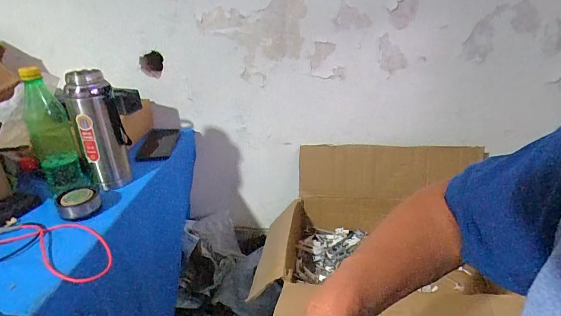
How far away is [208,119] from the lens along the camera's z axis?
0.953 metres

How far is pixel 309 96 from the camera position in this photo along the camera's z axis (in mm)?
915

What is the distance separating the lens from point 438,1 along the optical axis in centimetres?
82.7

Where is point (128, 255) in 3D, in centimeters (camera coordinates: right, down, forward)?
(-38.6, 24.9, 88.6)

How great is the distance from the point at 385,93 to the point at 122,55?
69.3 cm

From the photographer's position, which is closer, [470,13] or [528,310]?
[528,310]

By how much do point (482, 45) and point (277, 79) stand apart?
0.490 m

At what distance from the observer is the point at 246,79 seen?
90.1 cm

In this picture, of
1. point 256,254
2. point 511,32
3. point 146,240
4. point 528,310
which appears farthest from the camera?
point 256,254

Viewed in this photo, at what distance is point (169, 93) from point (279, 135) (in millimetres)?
320

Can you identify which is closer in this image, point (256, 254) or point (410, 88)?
point (410, 88)

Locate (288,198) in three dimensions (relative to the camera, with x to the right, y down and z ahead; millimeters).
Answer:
(24, 128, 1092)

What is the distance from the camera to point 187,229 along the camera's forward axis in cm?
96.4

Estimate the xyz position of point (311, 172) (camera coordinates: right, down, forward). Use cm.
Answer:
(8.6, 4.1, 95.4)

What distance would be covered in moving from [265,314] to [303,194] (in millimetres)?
369

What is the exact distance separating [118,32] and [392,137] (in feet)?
2.531

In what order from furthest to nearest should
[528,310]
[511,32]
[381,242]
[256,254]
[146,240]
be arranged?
[256,254]
[146,240]
[511,32]
[381,242]
[528,310]

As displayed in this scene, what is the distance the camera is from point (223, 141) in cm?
98.3

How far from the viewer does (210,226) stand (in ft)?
3.292

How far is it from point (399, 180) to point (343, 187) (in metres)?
0.150

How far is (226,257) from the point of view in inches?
40.19

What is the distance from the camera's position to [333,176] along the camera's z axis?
956mm

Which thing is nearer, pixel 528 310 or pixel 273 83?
pixel 528 310
